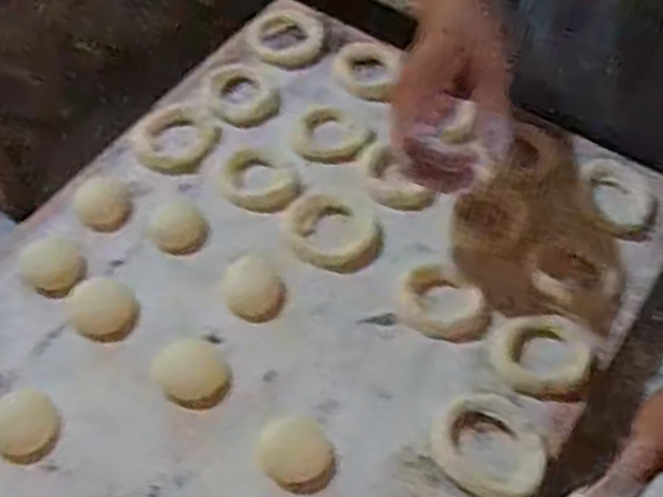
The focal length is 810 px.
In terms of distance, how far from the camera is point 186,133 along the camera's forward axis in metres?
0.693

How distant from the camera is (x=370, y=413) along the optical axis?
1.818ft

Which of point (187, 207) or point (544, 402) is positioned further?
point (187, 207)

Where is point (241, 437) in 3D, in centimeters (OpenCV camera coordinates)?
(-6.0, 12.6, 53.8)

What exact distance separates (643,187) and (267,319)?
12.86 inches

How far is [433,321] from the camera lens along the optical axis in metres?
0.594

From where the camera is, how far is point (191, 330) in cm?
58.7

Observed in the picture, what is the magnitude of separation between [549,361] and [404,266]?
127mm

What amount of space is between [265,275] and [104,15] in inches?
57.16

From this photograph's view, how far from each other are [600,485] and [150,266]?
1.145 ft

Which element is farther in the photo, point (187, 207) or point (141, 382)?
point (187, 207)

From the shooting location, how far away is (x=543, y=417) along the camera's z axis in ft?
1.795

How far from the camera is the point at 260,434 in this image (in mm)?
540

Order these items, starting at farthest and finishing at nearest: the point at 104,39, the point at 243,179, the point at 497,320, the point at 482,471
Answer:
the point at 104,39, the point at 243,179, the point at 497,320, the point at 482,471

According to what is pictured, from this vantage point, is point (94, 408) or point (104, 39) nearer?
point (94, 408)

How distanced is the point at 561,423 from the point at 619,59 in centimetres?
30.1

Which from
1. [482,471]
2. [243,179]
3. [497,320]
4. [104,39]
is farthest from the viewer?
[104,39]

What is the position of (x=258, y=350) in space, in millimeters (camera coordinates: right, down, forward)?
(-53, 73, 581)

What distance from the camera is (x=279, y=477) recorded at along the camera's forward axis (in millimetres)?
523

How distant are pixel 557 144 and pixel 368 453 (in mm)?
321

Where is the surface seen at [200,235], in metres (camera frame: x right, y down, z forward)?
(-0.102, -0.010, 0.630)

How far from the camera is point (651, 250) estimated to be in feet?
2.105

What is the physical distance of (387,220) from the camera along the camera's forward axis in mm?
641
